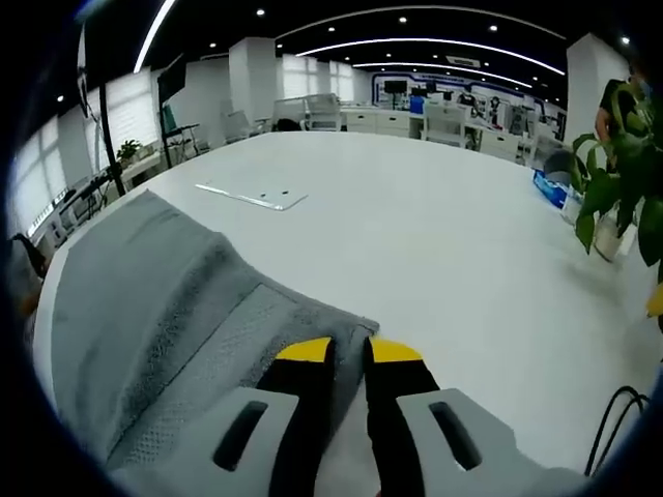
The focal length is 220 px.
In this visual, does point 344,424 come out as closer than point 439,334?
Yes

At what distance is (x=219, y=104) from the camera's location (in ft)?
11.761

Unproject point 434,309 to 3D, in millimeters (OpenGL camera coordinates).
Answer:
(65, -47, -142)

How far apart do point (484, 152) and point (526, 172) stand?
173.7 cm

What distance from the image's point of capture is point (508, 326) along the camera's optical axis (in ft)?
0.390

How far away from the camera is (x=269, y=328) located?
129 mm

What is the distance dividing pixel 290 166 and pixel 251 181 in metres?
0.097

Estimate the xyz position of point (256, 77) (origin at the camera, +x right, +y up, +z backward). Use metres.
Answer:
(-1.667, 3.165, -3.066)

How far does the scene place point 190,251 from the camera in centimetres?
19.5

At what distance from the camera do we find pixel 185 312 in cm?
13.4

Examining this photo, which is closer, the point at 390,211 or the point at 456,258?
the point at 456,258

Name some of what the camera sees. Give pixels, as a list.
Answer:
- towel (155, 301)
- potted plant (616, 186)
- flat clear plate (251, 195)

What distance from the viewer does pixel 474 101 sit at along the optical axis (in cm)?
390.8

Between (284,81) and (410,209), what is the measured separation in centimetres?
576.8

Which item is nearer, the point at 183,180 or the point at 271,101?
the point at 183,180

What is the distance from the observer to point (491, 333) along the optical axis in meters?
0.118

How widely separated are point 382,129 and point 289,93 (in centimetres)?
374.6

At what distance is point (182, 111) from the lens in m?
2.979
